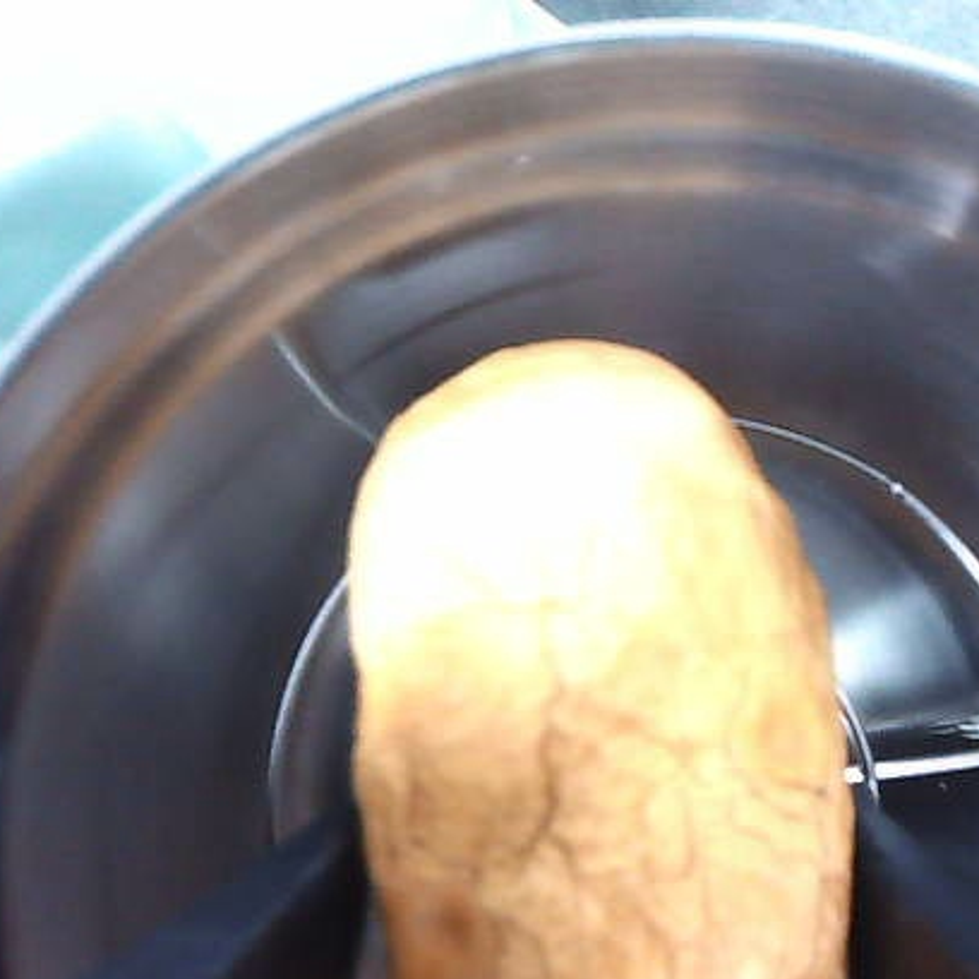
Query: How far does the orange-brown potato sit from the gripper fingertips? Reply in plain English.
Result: Looks like 3.1 centimetres.
